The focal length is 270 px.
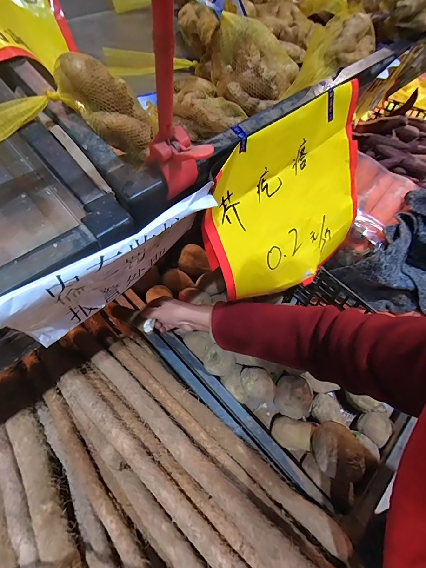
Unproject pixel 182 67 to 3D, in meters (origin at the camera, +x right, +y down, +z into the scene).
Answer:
(-0.046, -0.324, 0.400)

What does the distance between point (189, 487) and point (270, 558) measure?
130mm

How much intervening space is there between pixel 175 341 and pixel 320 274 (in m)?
0.35

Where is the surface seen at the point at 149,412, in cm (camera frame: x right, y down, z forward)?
(-10.7, 21.5, 44.6)

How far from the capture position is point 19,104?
0.720 ft

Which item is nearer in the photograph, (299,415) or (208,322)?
(208,322)

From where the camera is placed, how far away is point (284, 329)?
37.7cm

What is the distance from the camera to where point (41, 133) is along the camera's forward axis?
228 mm

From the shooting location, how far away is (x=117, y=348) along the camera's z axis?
0.54 metres

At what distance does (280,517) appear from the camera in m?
0.39

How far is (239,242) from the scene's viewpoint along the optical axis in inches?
13.89

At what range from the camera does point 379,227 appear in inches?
20.99

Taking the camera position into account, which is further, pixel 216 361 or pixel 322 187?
pixel 216 361

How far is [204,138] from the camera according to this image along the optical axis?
1.155 feet

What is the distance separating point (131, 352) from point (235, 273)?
305 mm

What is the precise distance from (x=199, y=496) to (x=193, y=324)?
25.0 centimetres

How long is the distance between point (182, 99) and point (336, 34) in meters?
0.30

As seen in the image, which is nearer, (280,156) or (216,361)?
(280,156)

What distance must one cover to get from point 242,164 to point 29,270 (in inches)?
9.22

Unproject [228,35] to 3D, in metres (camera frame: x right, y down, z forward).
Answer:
(0.017, -0.286, 0.308)

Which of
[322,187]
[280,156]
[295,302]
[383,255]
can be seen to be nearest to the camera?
[280,156]

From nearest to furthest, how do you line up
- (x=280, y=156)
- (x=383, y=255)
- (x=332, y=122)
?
(x=280, y=156) → (x=332, y=122) → (x=383, y=255)

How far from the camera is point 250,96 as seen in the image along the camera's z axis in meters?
0.32
